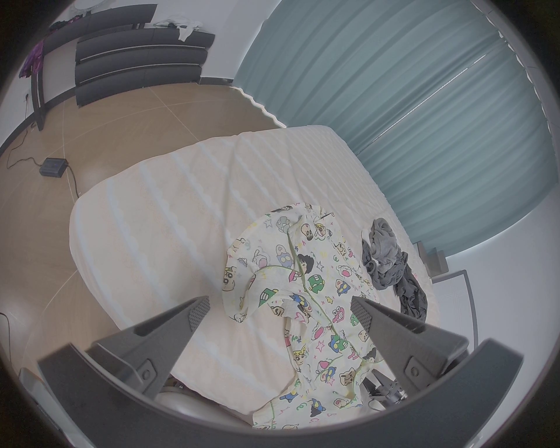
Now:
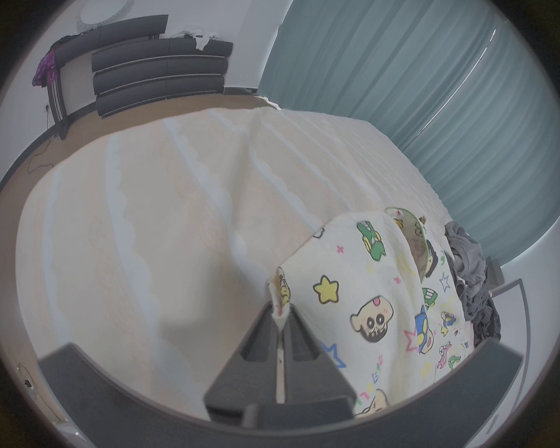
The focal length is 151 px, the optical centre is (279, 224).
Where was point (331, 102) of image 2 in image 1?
[300, 102]
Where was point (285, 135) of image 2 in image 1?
[249, 165]
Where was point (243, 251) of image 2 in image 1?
[230, 236]
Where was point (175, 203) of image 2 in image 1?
[200, 217]
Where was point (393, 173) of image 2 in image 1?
[331, 181]
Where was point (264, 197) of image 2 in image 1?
[237, 211]
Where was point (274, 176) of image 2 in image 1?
[241, 199]
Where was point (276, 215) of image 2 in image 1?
[242, 220]
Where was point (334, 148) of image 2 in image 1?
[281, 170]
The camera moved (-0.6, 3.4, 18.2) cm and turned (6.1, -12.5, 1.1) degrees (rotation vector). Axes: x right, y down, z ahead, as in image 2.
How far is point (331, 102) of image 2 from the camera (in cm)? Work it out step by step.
In image 1: (300, 102)
Lens distortion: too large to triangulate
Depth ≈ 113.5 cm
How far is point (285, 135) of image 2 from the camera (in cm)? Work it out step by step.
In image 1: (249, 165)
Lens distortion: too large to triangulate
Depth ≈ 23.0 cm
